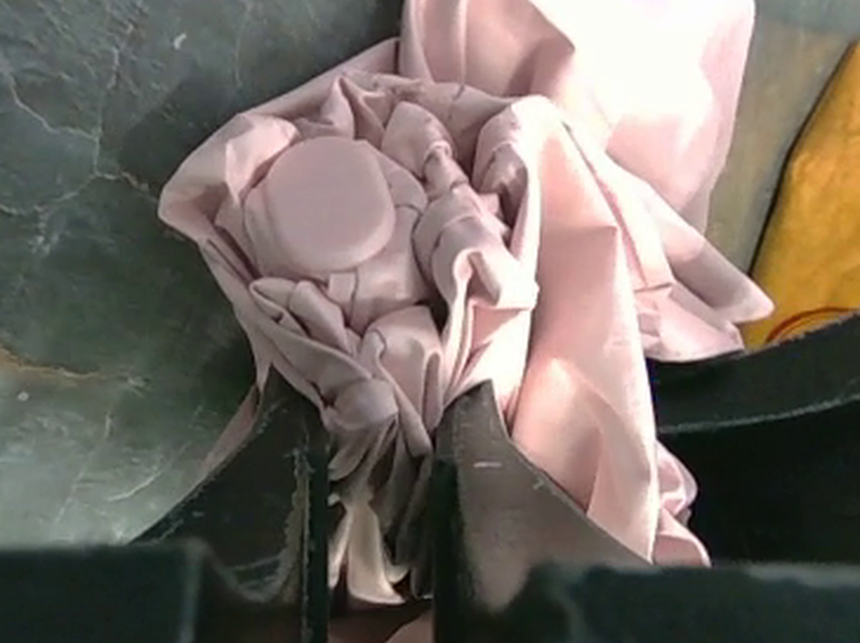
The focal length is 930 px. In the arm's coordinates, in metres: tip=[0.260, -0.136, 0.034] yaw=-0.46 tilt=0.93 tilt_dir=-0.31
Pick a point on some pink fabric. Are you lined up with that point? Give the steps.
Pink fabric: pixel (462, 210)
Going straight down, the gripper lands at: (242, 303)
Gap right in the image ~ 0.009 m
Gap up in the image ~ 0.034 m
Image right, in the arm's axes = (cos(yaw), sin(yaw)) = (cos(-0.46), sin(-0.46)) = (0.896, -0.444)
Image up, in the arm's axes = (-sin(yaw), cos(yaw)) = (0.444, 0.896)
Move = gap right * image right + gap up * image up = 0.009 * (0.896, -0.444) + 0.034 * (0.444, 0.896) = (0.023, 0.026) m
Goal = tip + move = (0.260, -0.136) + (0.023, 0.026) = (0.283, -0.110) m
Length of the move = sqrt(0.023**2 + 0.026**2) = 0.035 m
Lined up (within 0.02 m)? 0.035 >= 0.02, so no
